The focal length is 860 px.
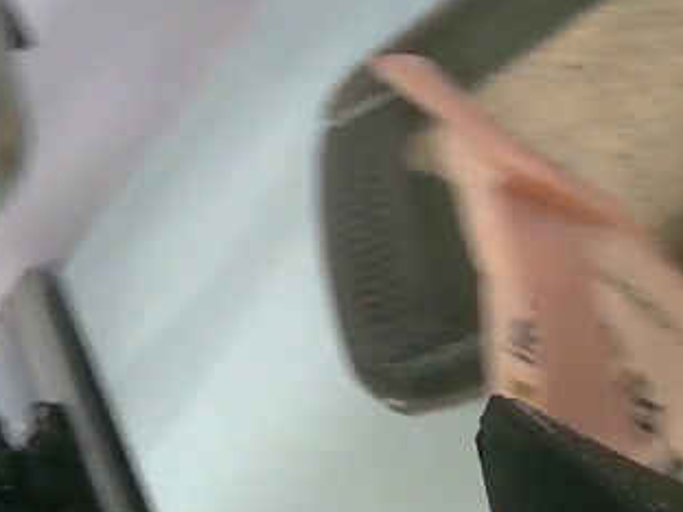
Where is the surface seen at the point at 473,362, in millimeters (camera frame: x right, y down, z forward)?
(68, 56, 458)

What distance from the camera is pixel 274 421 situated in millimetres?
636

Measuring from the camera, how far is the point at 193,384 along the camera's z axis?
0.708 meters

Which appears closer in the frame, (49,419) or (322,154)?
(322,154)

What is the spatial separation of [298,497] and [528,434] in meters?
0.491

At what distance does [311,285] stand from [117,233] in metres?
0.299

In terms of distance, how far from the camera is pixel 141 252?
0.831 metres

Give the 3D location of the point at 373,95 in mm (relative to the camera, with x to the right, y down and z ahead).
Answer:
(19, -106, 584)

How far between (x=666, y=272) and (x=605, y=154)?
356 mm

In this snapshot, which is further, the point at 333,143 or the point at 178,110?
the point at 178,110

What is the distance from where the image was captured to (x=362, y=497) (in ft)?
1.843

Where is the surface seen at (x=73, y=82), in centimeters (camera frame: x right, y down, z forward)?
(-27.3, -17.7, 85.9)

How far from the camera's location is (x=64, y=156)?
0.900 meters

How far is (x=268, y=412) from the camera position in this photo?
64.2cm

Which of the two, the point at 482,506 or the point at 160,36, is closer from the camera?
the point at 482,506

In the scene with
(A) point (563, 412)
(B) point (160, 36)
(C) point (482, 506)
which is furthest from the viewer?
(B) point (160, 36)

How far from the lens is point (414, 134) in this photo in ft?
2.091

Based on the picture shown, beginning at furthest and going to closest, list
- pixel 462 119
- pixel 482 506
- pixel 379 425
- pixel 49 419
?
1. pixel 49 419
2. pixel 379 425
3. pixel 482 506
4. pixel 462 119

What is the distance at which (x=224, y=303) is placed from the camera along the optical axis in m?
0.722

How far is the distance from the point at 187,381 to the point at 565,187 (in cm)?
54.3

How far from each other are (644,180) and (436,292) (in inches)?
5.38

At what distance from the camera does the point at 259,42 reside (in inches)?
32.76

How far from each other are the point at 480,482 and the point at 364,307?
0.125m
